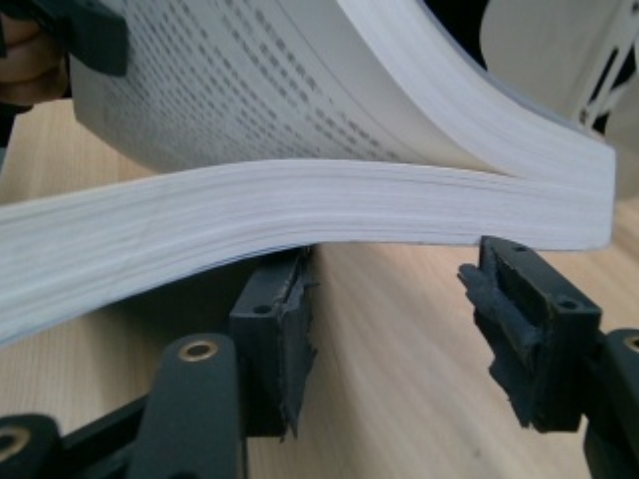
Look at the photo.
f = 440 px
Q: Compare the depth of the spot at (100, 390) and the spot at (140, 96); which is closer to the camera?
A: The spot at (140, 96).
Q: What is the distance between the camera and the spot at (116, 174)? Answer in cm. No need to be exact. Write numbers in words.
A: Thirty-six centimetres.
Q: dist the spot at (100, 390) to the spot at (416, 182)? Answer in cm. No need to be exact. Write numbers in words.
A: Nineteen centimetres.
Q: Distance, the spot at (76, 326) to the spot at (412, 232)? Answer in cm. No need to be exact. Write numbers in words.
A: Twenty-one centimetres.
